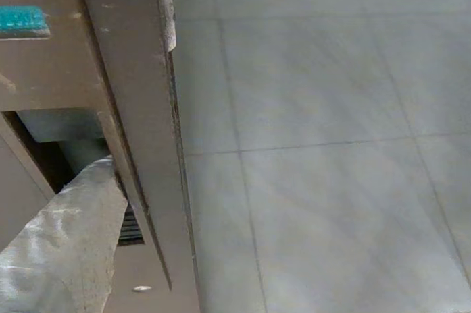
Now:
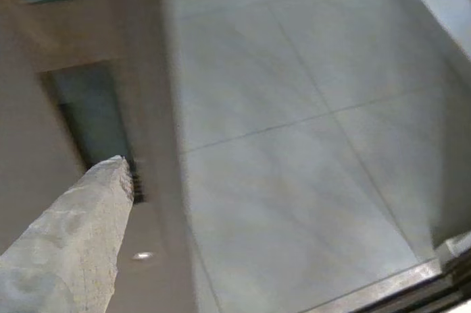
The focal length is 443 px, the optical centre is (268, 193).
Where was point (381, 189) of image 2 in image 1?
[451, 225]
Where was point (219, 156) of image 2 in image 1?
[292, 161]
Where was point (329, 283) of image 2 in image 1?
[379, 310]
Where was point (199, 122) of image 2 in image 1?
[278, 123]
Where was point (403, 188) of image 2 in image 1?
out of view
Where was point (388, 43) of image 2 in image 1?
out of view
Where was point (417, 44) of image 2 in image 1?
out of view
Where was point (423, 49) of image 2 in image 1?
out of view
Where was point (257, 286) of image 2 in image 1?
[305, 297]
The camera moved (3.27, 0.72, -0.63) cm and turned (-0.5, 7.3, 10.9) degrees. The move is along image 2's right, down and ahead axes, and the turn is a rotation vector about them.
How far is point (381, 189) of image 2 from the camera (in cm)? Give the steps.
Same point in image 1: (451, 225)
Lens distortion: small
Without the rotation = (451, 225) rotated by (0.5, -7.3, -10.9) degrees = (390, 191)
Shift in x = 390 - 381 = 9 px, too small to triangulate
Depth ≈ 150.7 cm
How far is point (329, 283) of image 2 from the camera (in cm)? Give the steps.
Same point in image 1: (379, 310)
Lens distortion: small
Without the rotation = (379, 310) rotated by (0.5, -7.3, -10.9) degrees = (340, 286)
Shift in x = 340 - 329 = 11 px
Pixels from centre = 340 - 268 = 72 px
Depth = (focal length · move right - pixels from centre · move ahead) / shift = (443 · 3.27 - 72 · (-0.63)) / 11 = (1448.61 - (-45.36)) / 11 = 1493.97 / 11 = 135.8 cm
